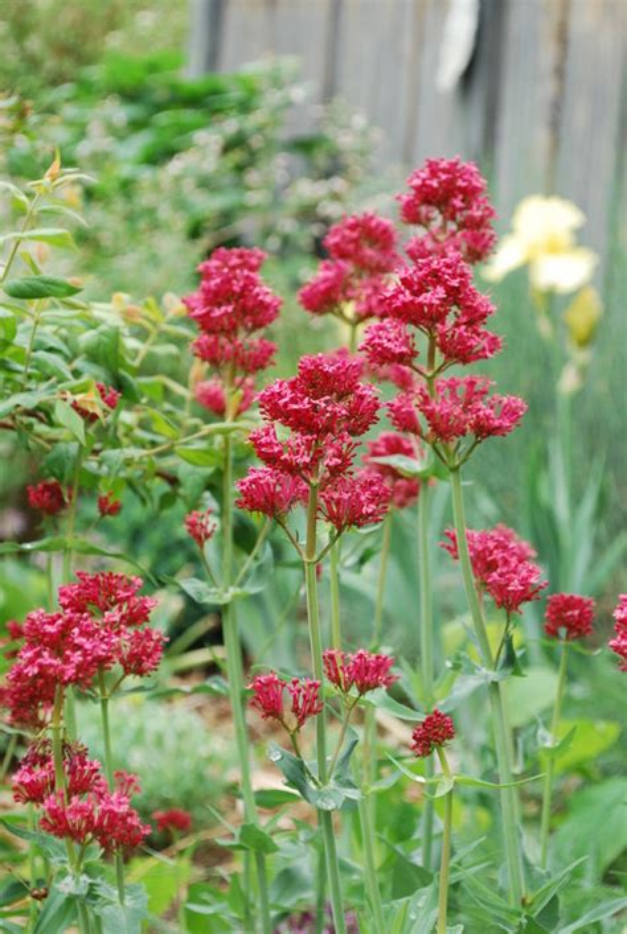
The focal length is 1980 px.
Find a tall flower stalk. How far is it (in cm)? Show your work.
Position in the image: (564, 630)
Edge pixels: (543, 868), (572, 593)
Size in pixels = sqrt((572 - 543)^2 + (868 - 593)^2) = 277 px
Actual size ≈ 17.5 cm
Depth = focal length * actual size / size in pixels = 1980 * 17.5 / 277 = 125.1 cm
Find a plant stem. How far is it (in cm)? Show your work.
Position in the image: (494, 702)
Edge pixels: (454, 468), (517, 904)
Size in pixels = sqrt((517 - 454)^2 + (904 - 468)^2) = 441 px
Actual size ≈ 25.7 cm
Depth = focal length * actual size / size in pixels = 1980 * 25.7 / 441 = 115.4 cm
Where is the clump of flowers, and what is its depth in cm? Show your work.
Position in the image: (316, 444)
Edge pixels: (320, 517), (323, 354)
Size in pixels = sqrt((323 - 320)^2 + (517 - 354)^2) = 163 px
Actual size ≈ 8.5 cm
Depth = focal length * actual size / size in pixels = 1980 * 8.5 / 163 = 103.3 cm
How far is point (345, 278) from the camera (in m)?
1.330
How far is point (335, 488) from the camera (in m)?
1.057
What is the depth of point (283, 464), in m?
1.021
